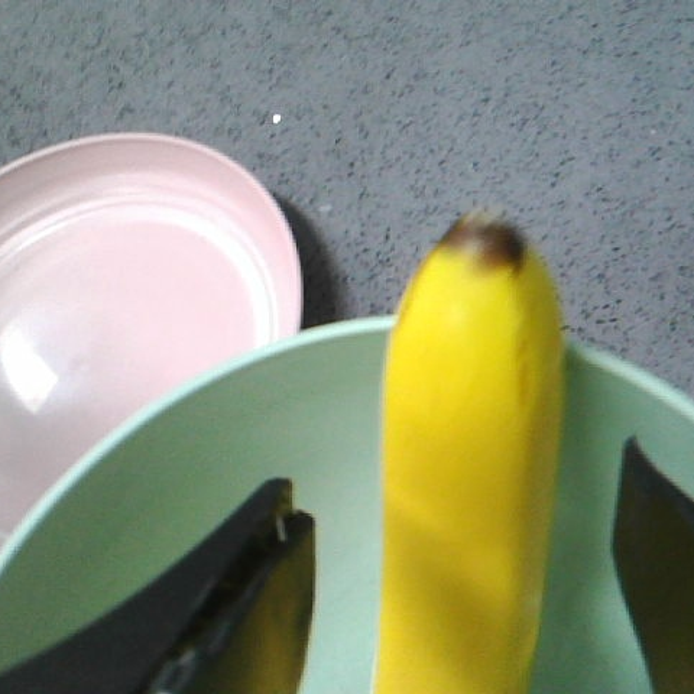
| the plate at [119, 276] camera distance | 0.311 m |
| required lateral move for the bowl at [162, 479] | Left |
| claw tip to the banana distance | 0.025 m |
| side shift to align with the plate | 0.146 m left |
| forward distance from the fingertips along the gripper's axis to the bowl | 0.062 m |
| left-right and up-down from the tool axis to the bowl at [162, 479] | 0.077 m left and 0.031 m down |
